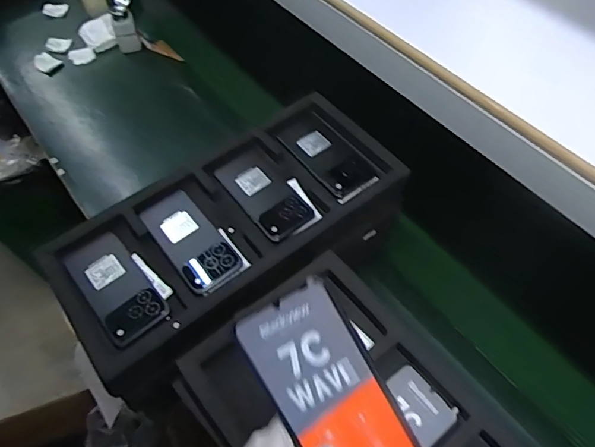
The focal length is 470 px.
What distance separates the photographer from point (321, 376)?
0.336 meters

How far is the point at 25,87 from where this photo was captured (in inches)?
45.80

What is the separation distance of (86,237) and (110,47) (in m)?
0.762

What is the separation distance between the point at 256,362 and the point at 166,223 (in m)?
0.373

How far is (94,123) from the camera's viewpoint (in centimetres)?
110.6

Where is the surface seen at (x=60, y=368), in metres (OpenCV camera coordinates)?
(-0.805, 0.491, 1.586)

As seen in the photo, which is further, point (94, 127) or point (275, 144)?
point (94, 127)

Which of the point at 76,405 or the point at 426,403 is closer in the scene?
the point at 426,403

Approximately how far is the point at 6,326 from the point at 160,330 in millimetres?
1364

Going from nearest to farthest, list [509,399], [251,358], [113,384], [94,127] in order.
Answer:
[251,358] < [113,384] < [509,399] < [94,127]

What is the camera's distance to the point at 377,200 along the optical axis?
66.4 centimetres

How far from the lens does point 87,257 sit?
2.051 feet

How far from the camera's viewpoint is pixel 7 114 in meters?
1.317

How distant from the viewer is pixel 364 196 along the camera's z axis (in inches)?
25.75

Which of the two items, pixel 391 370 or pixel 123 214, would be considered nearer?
pixel 391 370

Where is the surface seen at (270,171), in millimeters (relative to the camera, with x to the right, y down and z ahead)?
(-41, -78, 703)

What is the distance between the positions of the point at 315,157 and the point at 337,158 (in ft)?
0.114

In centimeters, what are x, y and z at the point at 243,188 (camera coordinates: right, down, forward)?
(-8.0, -5.1, 69.1)

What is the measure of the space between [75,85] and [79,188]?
333mm

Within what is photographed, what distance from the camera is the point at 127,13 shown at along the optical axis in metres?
1.158

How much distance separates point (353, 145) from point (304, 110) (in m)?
0.107

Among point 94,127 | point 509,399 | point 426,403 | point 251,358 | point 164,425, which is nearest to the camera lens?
point 251,358

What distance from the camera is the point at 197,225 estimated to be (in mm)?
658
